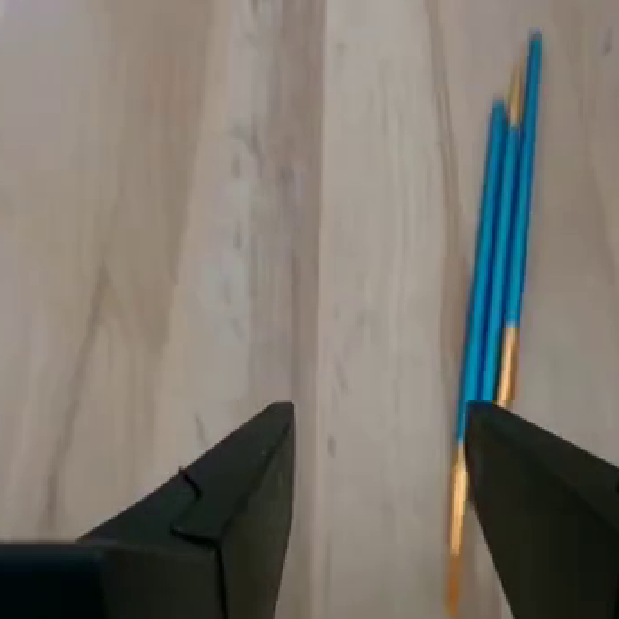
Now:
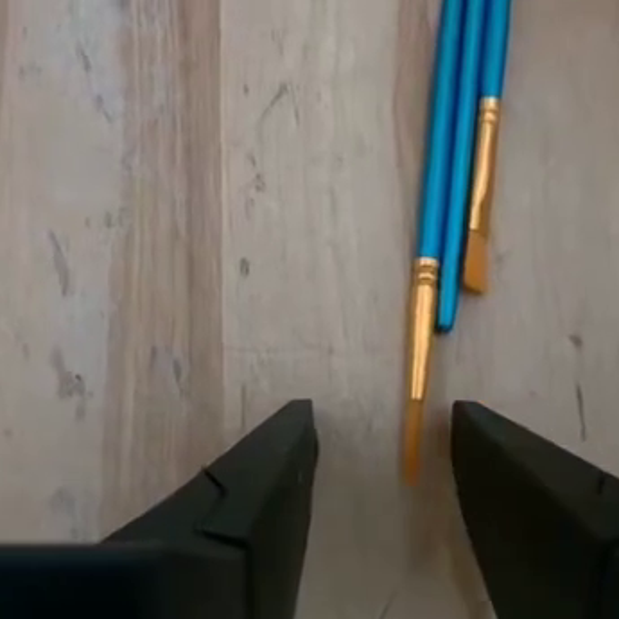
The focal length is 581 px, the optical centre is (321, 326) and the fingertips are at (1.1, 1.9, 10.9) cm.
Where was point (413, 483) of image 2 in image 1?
[452, 617]
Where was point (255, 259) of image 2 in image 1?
[339, 439]
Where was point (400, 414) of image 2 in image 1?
[443, 563]
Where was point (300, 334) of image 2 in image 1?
[369, 497]
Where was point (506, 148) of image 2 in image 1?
[524, 368]
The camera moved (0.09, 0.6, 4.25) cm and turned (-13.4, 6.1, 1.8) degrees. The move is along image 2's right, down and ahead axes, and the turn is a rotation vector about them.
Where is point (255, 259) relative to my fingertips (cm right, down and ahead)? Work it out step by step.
Same point in image 1: (339, 439)
Lens distortion: small
Corrected for the turn = (339, 439) rotated by (13.4, -6.1, -1.8) degrees = (278, 302)
Parallax in y = 302 - 259 = 43 px
Pixels from centre = 302 - 326 = -24 px
Depth = (focal length × move down - pixels from centre × move ahead) / parallax = (581 × 0.6 - (-24) × 4.25) / 43 = (348.6 - (-102)) / 43 = 450.6 / 43 = 10.5 cm
Right of the camera = (x - centre x) × depth / focal length = (255 - 321) × 10.5 / 581 = -1.2 cm
Down from the camera = (y - centre y) × depth / focal length = (259 - 326) × 10.5 / 581 = -1.2 cm
From the fingertips = (right, down, depth) - fingertips = (-1.2, -1.2, 10.5) - (1.1, 1.9, 10.9) = (-2.3, -3.1, -0.4) cm
If I closed now, would that point be between the fingertips? no
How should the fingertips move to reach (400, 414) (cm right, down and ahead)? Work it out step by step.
Same point in image 1: (443, 563)
Lens distortion: small
Corrected for the turn = (443, 563) rotated by (13.4, -6.1, -1.8) degrees = (379, 411)
Parallax in x = 379 - 400 = -21 px
Pixels from centre = 379 - 321 = 58 px
Depth = (focal length × move right - pixels from centre × move ahead) / parallax = (581 × 0.09 - 58 × 4.25) / (-21) = (52.29 - 246.5) / (-21) = -194.21 / (-21) = 9.2 cm
Right of the camera = (x - centre x) × depth / focal length = (400 - 321) × 9.2 / 581 = 1.3 cm
Down from the camera = (y - centre y) × depth / focal length = (414 - 326) × 9.2 / 581 = 1.4 cm
From the fingertips = (right, down, depth) - fingertips = (1.3, 1.4, 9.2) - (1.1, 1.9, 10.9) = (0.2, -0.5, -1.7) cm
If I closed now, would that point be between the fingertips? maybe
